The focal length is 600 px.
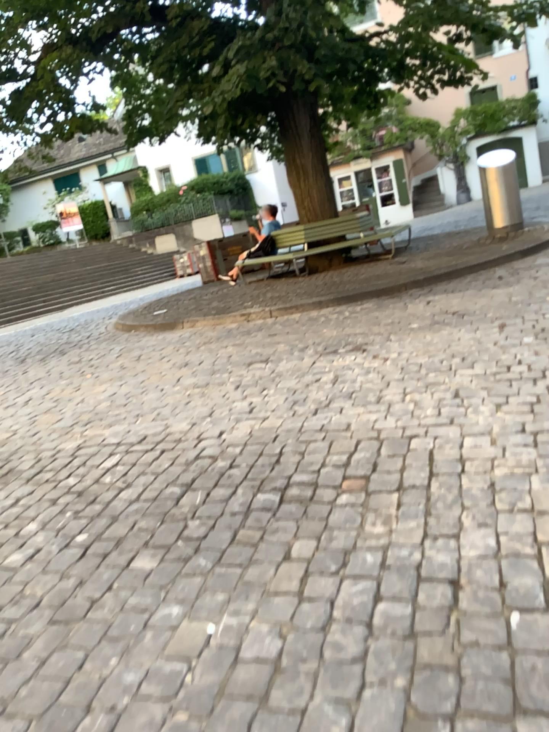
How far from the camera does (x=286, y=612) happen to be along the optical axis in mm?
1897

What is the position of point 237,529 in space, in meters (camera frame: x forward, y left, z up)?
(2.45, 0.15, -0.70)

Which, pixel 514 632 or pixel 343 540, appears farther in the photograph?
pixel 343 540

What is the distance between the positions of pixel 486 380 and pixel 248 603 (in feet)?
7.07

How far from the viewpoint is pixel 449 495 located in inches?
94.3

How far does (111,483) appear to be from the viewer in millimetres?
3119

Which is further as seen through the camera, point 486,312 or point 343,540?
point 486,312

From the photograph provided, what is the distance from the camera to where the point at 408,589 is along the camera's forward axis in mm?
1902

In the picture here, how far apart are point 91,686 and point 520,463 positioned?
1.82 m

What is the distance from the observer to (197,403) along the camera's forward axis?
13.7ft

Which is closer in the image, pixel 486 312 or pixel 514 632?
pixel 514 632

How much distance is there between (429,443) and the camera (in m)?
2.89

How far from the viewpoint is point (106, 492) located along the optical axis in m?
3.03

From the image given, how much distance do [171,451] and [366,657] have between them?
1943 mm

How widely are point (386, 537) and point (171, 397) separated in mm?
2559

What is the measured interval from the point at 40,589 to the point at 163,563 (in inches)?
18.9

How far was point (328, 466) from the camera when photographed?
9.39ft

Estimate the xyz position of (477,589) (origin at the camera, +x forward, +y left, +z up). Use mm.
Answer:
(1837, -627, -709)

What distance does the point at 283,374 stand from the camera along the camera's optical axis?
4430 mm

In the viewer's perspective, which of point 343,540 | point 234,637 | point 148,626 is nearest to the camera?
point 234,637

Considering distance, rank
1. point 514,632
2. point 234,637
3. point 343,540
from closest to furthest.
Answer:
point 514,632
point 234,637
point 343,540

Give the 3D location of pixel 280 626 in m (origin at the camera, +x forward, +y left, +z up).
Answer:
(1.84, -0.02, -0.82)

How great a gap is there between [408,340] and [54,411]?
284cm
